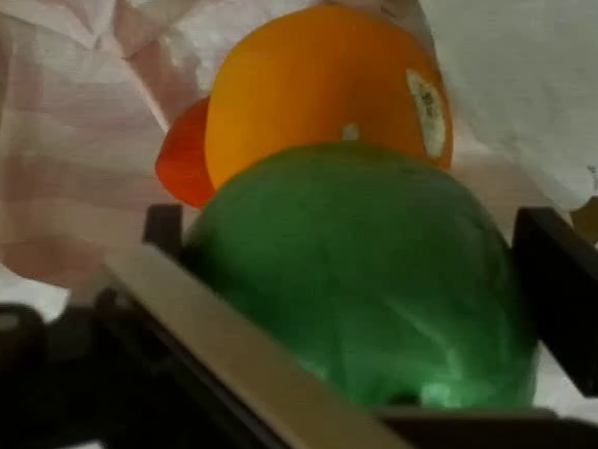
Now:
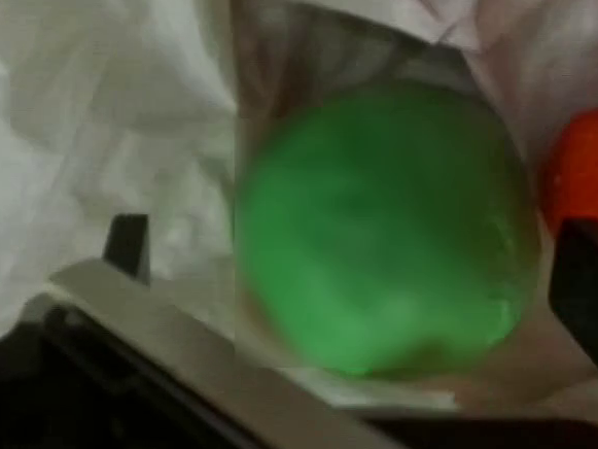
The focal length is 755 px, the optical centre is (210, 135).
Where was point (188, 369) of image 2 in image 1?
on the gripper
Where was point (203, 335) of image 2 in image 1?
on the gripper
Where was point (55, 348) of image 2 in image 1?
on the gripper
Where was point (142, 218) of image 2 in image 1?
on the gripper
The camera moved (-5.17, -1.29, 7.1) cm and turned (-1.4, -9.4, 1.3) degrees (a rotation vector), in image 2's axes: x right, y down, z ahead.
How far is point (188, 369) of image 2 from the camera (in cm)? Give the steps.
In image 1: it moves with the camera, so can't triangulate
Depth by eye ≈ 9.1 cm
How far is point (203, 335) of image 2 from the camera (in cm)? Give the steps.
In image 1: it moves with the camera, so can't triangulate
Depth by eye ≈ 9.8 cm
